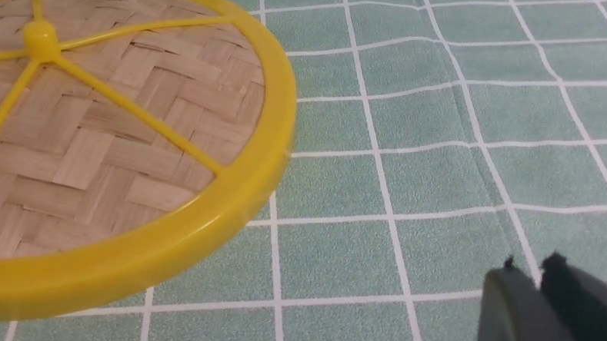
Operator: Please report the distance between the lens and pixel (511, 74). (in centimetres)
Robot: 35.9 cm
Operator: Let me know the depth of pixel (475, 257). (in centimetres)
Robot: 27.7 cm
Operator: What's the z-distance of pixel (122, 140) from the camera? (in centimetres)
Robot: 27.2 cm
